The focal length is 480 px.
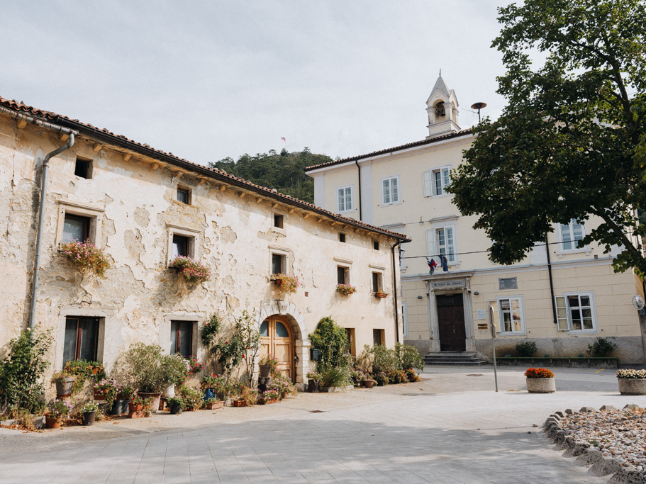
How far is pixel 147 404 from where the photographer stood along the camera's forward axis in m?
10.1

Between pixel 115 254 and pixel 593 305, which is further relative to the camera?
pixel 593 305

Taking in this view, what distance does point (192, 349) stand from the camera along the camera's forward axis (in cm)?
1184

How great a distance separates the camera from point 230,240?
13.3 m

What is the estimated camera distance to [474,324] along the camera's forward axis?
24.7 meters

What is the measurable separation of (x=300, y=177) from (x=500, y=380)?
94.3ft

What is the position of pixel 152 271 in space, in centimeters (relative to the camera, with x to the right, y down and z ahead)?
(-401, 68, 1113)

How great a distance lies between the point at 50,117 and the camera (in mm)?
9439

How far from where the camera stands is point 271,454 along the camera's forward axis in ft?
21.4

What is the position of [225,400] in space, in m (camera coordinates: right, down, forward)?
(-2.43, 3.95, 11.93)

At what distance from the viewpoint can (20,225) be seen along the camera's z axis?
892cm

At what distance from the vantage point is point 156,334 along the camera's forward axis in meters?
11.0

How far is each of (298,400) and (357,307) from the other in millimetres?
5571

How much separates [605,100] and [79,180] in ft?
34.9

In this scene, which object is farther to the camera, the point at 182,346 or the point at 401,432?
the point at 182,346

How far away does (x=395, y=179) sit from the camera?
2770 cm

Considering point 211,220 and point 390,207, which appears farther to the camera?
point 390,207

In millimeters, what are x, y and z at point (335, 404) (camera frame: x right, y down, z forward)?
(326, 4202, 12428)

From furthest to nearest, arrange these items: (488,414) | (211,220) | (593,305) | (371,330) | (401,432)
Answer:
1. (593,305)
2. (371,330)
3. (211,220)
4. (488,414)
5. (401,432)

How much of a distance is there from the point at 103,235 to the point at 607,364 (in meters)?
20.6

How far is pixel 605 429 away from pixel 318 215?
10887 mm

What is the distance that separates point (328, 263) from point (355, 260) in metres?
1.82

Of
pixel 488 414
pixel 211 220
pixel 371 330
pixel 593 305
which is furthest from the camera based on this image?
pixel 593 305
